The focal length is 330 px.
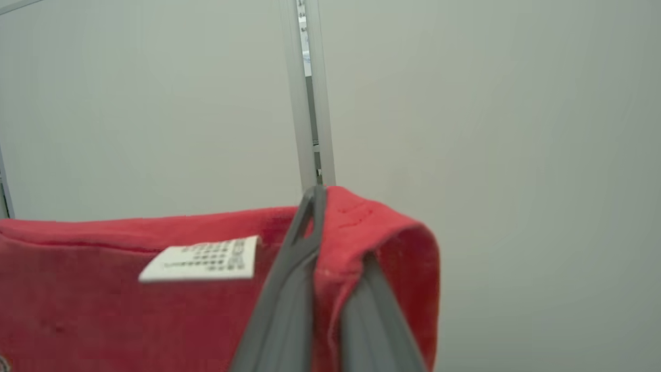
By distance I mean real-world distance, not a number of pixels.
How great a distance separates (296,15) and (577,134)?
0.615 m

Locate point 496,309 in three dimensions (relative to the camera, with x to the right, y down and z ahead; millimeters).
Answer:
(361, 269, 755)

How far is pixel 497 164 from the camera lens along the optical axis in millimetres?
708

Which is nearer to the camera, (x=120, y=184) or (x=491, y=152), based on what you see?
(x=491, y=152)

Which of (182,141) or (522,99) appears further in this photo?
(182,141)

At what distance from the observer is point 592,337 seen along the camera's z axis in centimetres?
71.9

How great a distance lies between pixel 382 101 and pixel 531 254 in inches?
17.70

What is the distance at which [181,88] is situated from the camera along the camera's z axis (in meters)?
0.758

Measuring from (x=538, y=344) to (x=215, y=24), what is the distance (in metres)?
0.992

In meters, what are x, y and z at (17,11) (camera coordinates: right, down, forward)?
(-0.806, -0.450, 0.775)

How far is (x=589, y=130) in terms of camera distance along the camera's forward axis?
26.00 inches

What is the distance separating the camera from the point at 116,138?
808 millimetres

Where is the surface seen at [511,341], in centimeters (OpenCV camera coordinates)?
(39.4, 33.9, 75.7)

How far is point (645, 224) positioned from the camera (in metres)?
0.666

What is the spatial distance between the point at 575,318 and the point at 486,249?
226 millimetres

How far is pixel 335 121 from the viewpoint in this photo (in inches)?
29.64

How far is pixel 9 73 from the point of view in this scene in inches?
31.97

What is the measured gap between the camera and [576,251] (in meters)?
0.702

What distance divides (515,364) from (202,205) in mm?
802

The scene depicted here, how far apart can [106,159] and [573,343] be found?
3.808 ft
